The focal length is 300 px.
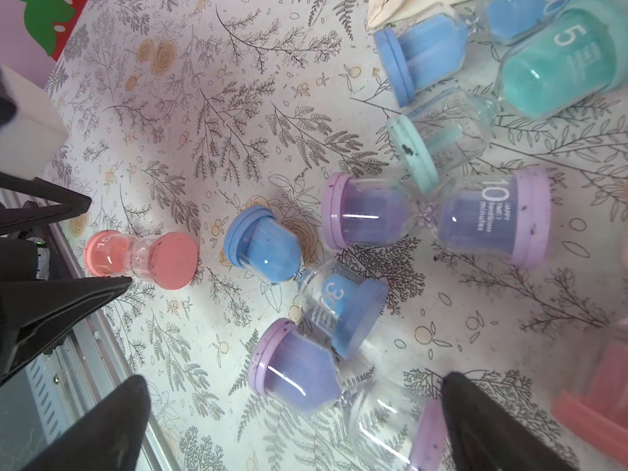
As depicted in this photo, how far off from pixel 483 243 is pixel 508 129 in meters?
0.07

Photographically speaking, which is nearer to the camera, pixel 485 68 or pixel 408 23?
pixel 485 68

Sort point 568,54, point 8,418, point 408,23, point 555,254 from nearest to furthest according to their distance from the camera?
point 568,54 < point 555,254 < point 408,23 < point 8,418

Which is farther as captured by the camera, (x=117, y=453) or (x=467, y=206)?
(x=467, y=206)

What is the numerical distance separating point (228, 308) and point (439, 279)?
154 millimetres

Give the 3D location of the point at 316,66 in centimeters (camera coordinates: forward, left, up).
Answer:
(23.2, -0.1, 12.5)

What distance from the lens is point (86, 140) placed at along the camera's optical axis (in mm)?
357

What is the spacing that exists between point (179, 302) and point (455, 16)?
0.899ft

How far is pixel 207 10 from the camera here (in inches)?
11.65

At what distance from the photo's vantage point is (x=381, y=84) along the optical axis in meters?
0.21

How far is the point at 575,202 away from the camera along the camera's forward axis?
0.519ft

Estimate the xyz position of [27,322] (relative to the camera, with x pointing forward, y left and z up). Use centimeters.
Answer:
(13.5, 13.8, -3.9)

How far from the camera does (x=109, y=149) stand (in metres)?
0.33

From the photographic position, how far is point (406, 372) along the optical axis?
0.18 meters

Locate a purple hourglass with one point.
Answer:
[300, 373]

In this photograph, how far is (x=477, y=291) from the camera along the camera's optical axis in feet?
0.56

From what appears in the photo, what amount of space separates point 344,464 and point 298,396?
2.17 inches

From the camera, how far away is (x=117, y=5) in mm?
374
